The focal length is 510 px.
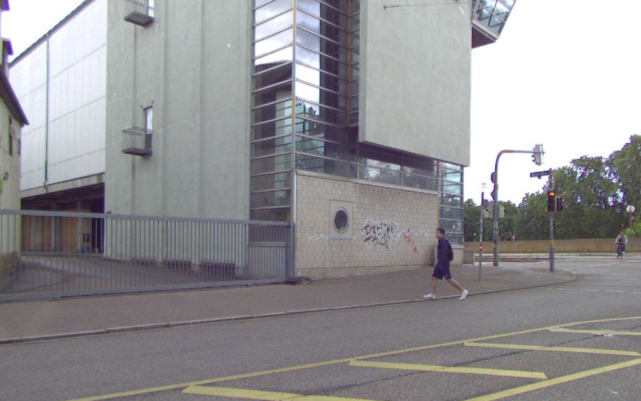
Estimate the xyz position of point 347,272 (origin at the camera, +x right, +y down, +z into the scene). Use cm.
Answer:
(101, 260, 1914)

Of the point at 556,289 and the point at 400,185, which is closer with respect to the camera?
the point at 556,289

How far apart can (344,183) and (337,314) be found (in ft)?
33.1

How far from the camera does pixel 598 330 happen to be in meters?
7.96

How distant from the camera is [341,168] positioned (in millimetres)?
20147

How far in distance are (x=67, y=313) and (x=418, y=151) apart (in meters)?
15.8

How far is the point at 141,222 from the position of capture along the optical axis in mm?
24313

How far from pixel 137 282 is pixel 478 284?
33.7ft

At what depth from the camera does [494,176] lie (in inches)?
1061

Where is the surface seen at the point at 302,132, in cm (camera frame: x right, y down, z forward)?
(-66, -229, 1819)

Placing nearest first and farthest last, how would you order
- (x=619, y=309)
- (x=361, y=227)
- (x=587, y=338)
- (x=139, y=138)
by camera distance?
(x=587, y=338)
(x=619, y=309)
(x=361, y=227)
(x=139, y=138)

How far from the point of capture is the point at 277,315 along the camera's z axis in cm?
986

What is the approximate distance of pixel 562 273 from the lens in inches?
744

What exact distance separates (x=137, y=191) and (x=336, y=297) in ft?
51.3

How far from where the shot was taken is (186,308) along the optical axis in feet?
33.8

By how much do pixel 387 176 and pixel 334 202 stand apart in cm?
409

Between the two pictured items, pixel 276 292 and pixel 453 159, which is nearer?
pixel 276 292

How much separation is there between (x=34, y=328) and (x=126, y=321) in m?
1.51

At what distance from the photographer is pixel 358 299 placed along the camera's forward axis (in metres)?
12.2

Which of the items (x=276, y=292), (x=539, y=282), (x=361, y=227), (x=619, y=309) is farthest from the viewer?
(x=361, y=227)

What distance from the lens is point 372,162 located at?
21.0 metres

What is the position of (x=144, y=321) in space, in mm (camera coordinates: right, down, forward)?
(-3209, 2104, 9057)

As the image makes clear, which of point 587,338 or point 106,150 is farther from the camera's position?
point 106,150
